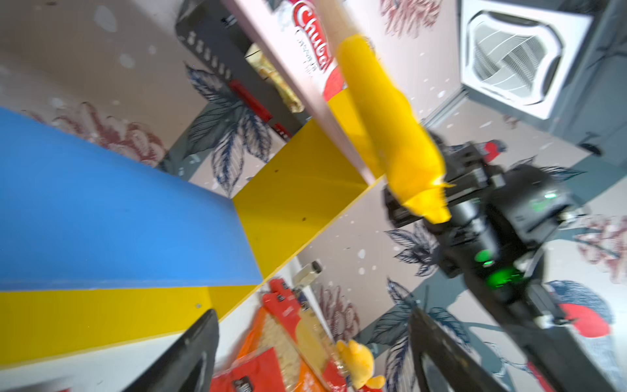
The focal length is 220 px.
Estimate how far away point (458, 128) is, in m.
0.860
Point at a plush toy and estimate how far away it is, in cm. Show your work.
Location: (358, 358)
Opposite edges: (348, 370), (373, 359)
Size in the image = sqrt((373 - 348)^2 + (370 - 359)^2) = 27 px
Real size ≈ 8.2 cm
Depth = focal length * real size / size in the image = 220 * 8.2 / 27 = 66.8 cm
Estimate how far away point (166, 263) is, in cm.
27.6
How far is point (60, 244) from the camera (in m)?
0.204
